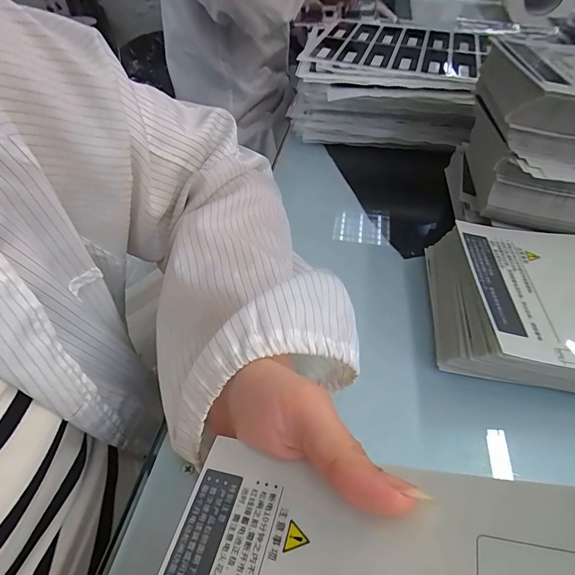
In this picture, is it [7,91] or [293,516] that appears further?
[7,91]

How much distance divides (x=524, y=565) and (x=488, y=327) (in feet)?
0.488

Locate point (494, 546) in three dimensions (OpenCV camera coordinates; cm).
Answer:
(6.4, 8.0, 11.7)

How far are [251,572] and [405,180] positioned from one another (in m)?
0.451

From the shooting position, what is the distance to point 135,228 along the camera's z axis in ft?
0.935

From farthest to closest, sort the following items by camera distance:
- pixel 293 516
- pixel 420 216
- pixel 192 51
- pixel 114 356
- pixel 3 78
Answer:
pixel 192 51 → pixel 420 216 → pixel 114 356 → pixel 3 78 → pixel 293 516

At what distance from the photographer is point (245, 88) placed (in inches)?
34.28

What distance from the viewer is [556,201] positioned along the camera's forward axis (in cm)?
30.5

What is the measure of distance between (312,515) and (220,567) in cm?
4.1

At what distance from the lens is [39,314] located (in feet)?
0.678

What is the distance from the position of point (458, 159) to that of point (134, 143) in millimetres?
345

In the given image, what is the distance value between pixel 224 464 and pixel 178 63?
3.011 feet

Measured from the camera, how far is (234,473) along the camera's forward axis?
0.567 feet

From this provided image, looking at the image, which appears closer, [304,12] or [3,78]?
[3,78]

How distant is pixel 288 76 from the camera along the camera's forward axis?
98.6 cm

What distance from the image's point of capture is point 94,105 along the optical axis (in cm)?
22.1

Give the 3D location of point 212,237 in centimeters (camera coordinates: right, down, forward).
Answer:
(-5.1, -3.4, 26.3)

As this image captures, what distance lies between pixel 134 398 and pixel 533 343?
298 millimetres

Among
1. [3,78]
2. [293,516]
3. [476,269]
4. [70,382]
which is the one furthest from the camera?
[476,269]

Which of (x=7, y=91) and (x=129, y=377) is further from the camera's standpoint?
(x=129, y=377)

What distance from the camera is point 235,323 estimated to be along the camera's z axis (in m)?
0.200

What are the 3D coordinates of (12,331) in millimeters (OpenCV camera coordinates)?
(-139, 22, 192)

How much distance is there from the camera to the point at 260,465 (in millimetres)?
171
